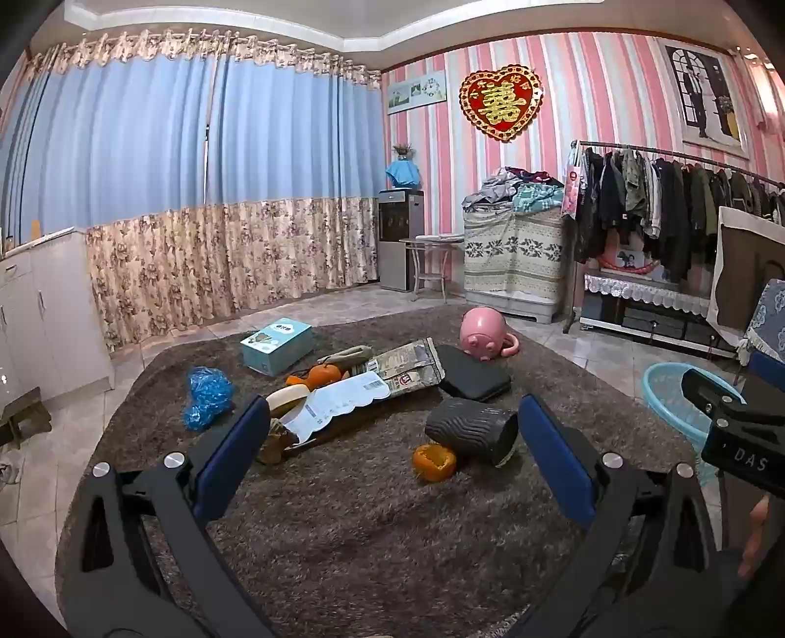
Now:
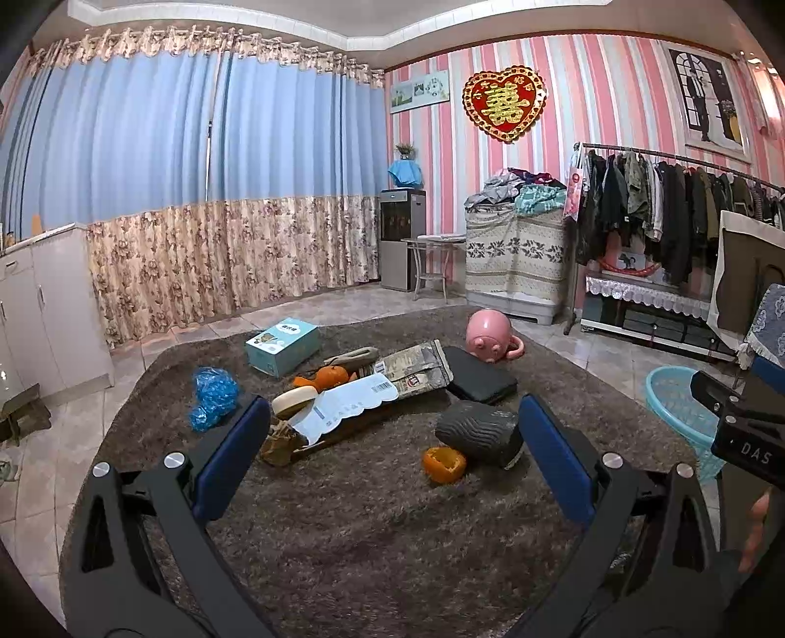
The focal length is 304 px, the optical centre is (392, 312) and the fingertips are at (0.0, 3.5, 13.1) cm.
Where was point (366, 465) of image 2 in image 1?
[356, 462]
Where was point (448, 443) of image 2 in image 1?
[439, 440]
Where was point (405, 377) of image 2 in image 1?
[398, 375]
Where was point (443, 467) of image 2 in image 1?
[433, 465]
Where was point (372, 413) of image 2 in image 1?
[364, 411]
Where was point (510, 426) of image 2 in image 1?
[500, 423]
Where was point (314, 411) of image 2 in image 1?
[305, 409]
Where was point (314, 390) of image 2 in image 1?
[306, 389]
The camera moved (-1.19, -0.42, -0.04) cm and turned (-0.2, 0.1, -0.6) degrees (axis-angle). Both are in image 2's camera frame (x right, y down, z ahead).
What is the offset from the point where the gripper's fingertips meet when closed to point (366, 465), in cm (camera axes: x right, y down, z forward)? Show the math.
In image 1: (356, 462)
Lens distortion: too large to triangulate
Depth ≈ 28.0 cm
Right of the camera ≈ -2.6 cm
Down from the camera ≈ 15.4 cm
Offset = (right, down, depth) − fingertips = (-2.6, 15.4, 28.0) − (0.0, 3.5, 13.1) = (-2.6, 11.9, 14.9) cm
Would the fingertips close on that exact spot? no
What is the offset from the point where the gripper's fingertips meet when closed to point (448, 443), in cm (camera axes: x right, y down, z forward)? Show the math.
In image 1: (439, 440)
Lens distortion: too large to triangulate
Depth ≈ 27.2 cm
Right of the camera ≈ 5.5 cm
Down from the camera ≈ 12.7 cm
Offset = (right, down, depth) − fingertips = (5.5, 12.7, 27.2) − (0.0, 3.5, 13.1) = (5.5, 9.2, 14.1) cm
Would the fingertips close on that exact spot? no
